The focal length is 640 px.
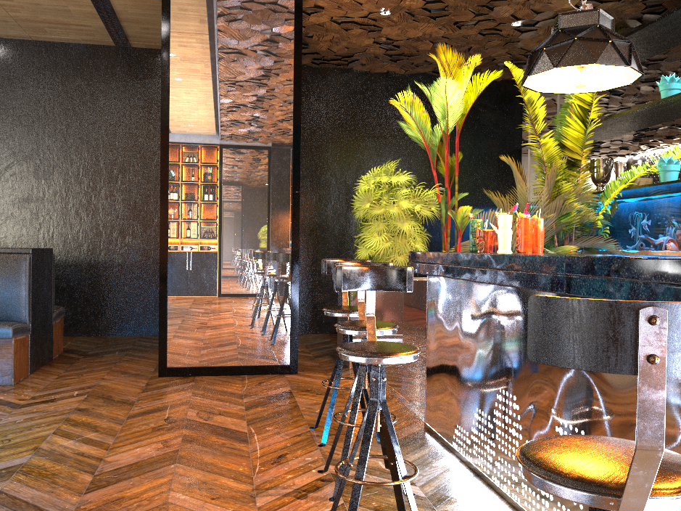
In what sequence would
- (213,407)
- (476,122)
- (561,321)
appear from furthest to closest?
(476,122), (213,407), (561,321)

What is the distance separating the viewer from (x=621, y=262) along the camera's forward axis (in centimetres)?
197

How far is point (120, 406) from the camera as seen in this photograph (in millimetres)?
4722

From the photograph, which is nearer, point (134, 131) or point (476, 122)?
point (134, 131)

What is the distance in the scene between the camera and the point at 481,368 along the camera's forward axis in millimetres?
3325

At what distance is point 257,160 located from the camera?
5.92 m

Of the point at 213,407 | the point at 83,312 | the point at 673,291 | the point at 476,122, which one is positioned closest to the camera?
the point at 673,291

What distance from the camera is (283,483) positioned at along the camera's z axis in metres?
3.20

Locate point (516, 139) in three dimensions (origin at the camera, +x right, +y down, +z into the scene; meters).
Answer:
(2.55, -1.68, 9.29)

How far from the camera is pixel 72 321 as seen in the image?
8254mm

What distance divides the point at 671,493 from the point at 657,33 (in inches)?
265

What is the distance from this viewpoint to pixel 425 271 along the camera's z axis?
3.91m

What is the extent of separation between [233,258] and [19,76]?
4.38 meters

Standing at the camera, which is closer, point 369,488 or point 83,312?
point 369,488

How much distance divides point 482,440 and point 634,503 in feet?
7.84

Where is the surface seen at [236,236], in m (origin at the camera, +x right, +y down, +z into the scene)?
(-0.96, -0.18, 5.90)

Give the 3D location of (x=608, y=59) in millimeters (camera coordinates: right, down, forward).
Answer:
(1280, -935, 3070)

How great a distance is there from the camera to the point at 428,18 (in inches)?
268

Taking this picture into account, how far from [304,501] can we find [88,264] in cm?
621

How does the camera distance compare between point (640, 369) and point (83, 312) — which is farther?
point (83, 312)

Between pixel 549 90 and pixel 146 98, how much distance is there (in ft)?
20.1

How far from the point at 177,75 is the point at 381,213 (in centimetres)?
224

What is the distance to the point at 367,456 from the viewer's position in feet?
7.79
